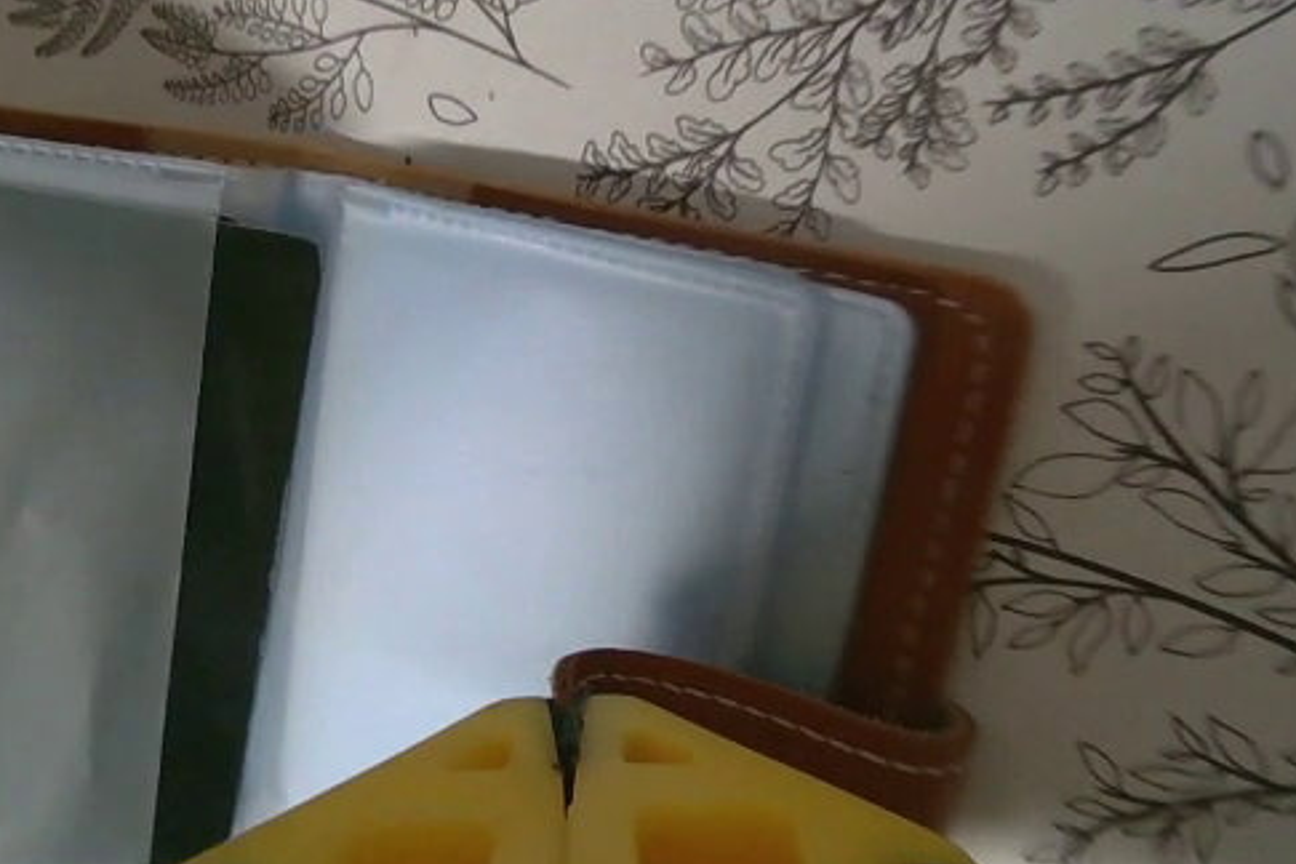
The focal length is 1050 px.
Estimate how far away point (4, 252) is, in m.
0.109
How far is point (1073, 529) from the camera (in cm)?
9.5
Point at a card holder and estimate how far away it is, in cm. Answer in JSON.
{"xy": [806, 518], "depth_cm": 10.0}
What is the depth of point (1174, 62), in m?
0.087
